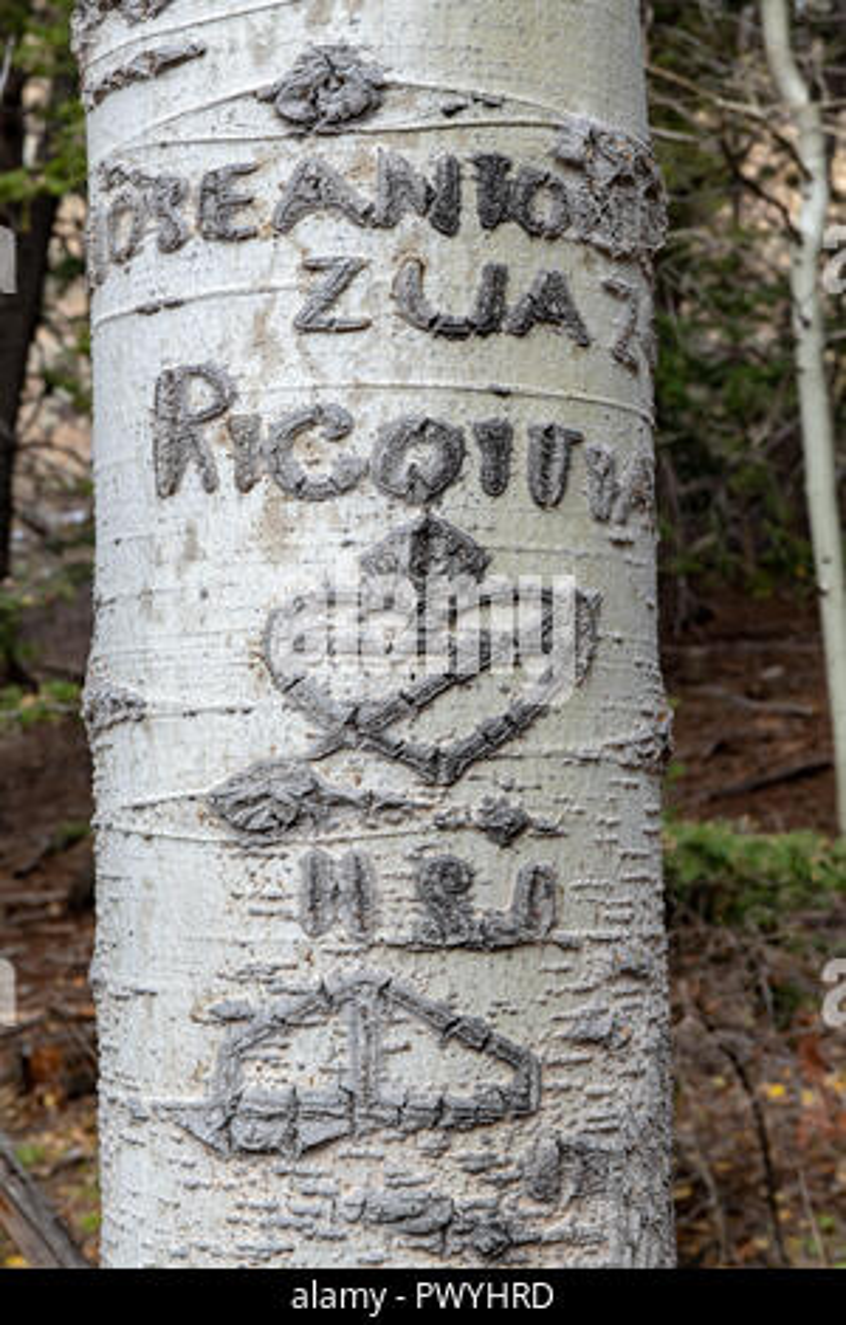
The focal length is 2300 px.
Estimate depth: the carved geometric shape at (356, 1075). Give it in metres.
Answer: 1.2 m.
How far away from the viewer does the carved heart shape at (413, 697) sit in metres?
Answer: 1.2 m.
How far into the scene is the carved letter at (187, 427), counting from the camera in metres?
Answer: 1.2 m.
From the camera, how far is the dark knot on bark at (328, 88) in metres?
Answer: 1.2 m.
